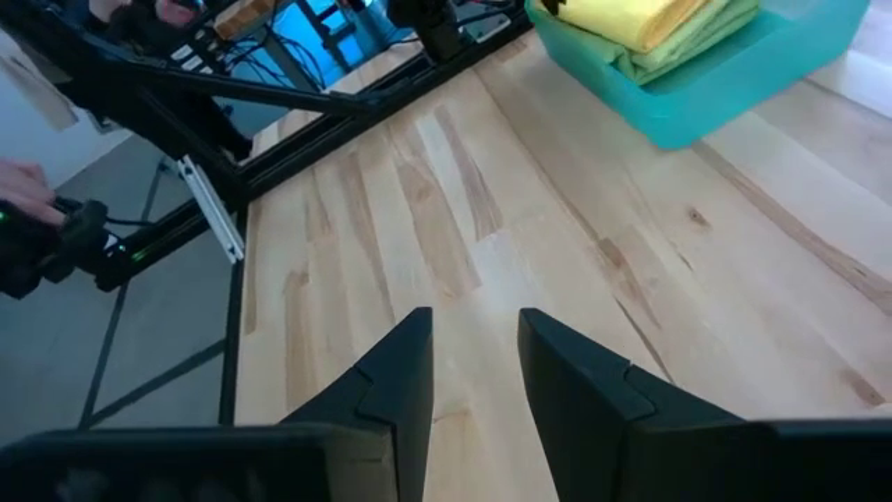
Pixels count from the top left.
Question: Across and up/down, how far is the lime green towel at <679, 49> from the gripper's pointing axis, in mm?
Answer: Right: 196 millimetres and up: 81 millimetres.

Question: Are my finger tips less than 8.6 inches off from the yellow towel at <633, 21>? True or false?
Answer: False.

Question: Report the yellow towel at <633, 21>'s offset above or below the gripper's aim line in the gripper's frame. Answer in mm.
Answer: Up: 101 millimetres.

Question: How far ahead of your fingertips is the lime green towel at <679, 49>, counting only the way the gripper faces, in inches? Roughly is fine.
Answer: About 13 inches.

